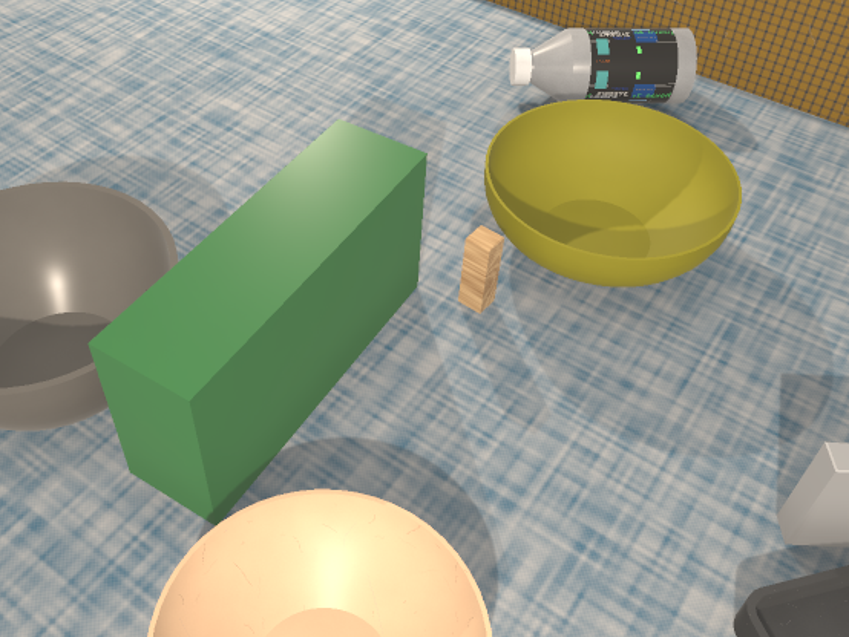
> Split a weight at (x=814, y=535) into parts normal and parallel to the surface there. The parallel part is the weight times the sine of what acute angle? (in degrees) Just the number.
90
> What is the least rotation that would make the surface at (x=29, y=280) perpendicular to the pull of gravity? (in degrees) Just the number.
53
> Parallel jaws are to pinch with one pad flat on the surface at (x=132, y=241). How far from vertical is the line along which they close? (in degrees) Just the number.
73
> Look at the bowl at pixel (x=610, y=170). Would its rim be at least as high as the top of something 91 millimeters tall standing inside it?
No
